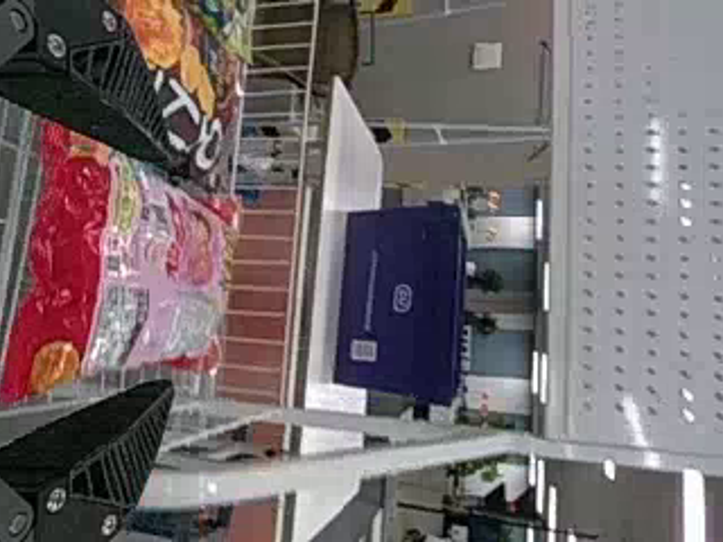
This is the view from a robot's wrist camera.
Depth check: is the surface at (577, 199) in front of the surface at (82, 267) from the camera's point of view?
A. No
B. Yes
A
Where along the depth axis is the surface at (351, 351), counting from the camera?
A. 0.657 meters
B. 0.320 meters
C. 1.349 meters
C
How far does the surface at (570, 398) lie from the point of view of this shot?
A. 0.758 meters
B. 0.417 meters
B
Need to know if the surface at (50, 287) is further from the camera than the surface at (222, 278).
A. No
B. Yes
A
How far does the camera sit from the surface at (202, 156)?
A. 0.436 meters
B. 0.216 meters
A
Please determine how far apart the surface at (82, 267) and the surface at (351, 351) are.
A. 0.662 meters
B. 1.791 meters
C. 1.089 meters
C
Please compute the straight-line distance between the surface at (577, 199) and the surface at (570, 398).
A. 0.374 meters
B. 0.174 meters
B
